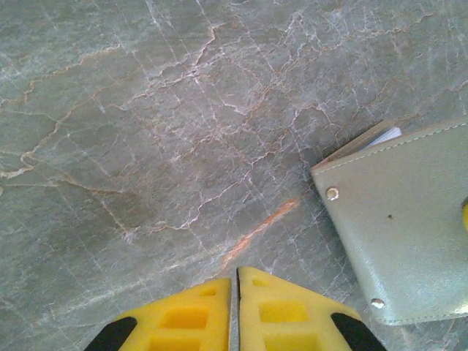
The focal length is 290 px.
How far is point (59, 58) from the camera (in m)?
0.11
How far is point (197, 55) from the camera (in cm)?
12.9
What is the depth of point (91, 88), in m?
0.11
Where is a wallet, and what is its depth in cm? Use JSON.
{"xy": [393, 194], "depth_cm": 14.1}
